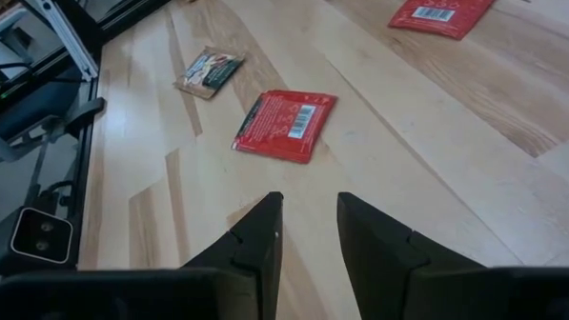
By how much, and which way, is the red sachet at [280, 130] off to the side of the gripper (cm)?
1.1 left
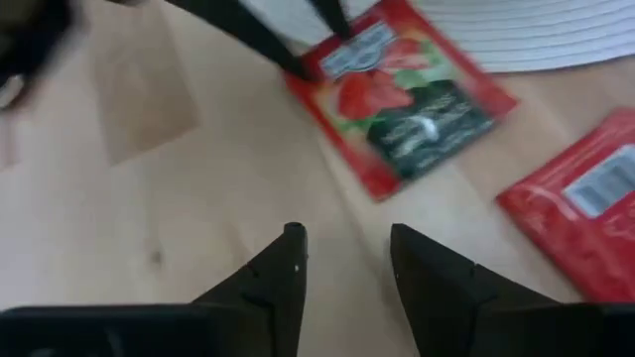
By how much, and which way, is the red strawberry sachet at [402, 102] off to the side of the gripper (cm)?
2.4 right
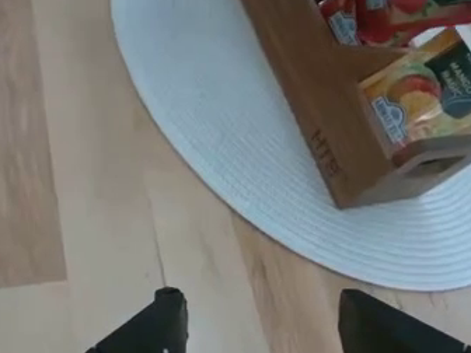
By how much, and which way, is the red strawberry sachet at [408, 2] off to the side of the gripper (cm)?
10.0 right
